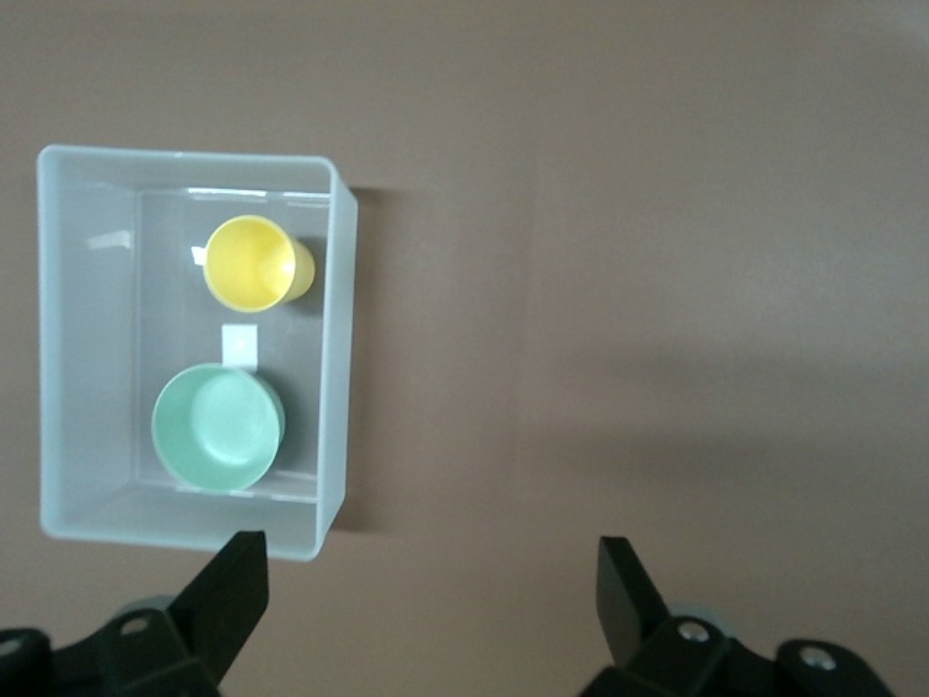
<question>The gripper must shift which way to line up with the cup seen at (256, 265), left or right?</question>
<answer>I'd say left.</answer>
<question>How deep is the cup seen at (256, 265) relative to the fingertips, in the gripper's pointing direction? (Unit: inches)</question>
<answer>Around 14.7 in to go.</answer>
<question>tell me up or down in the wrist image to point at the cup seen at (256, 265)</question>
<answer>Shift up, then it points at the cup seen at (256, 265).</answer>
